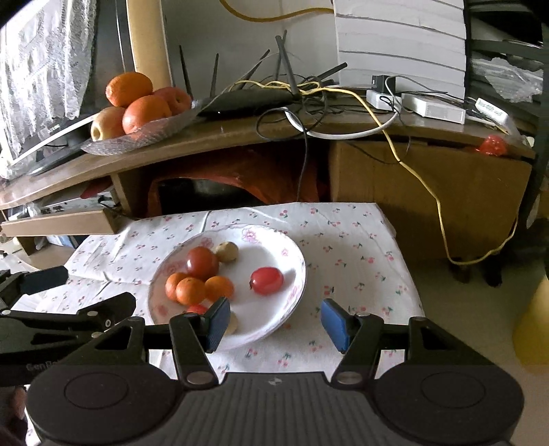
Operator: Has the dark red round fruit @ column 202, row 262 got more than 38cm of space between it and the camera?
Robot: No.
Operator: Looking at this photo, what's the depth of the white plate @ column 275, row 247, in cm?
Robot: About 31.5cm from the camera.
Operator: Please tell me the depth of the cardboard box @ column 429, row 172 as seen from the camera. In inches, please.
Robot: That's 14.3in.
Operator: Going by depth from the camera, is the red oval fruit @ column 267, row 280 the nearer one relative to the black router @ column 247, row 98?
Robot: Yes.
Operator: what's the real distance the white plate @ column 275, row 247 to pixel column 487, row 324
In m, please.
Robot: Best guess: 0.581m.
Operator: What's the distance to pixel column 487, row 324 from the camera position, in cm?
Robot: Close to 45.1cm.
